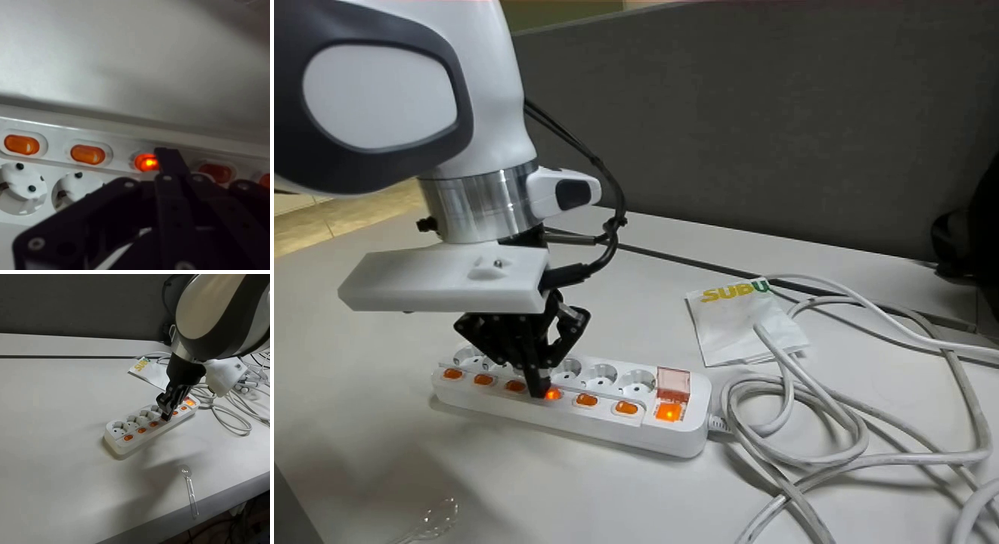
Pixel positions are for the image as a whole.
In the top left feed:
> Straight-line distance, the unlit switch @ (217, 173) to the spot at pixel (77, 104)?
10.9 centimeters.
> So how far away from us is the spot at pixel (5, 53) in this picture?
18.6 centimeters.
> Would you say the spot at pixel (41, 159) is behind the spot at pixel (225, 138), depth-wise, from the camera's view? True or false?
False.
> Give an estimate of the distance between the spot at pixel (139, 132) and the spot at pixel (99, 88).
4.4 centimeters.
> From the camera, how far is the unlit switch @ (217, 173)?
18.6 centimeters.
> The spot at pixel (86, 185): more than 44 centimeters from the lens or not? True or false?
False.
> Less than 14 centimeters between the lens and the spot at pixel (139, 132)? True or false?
False.
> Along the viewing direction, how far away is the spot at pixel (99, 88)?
19.8 centimeters.
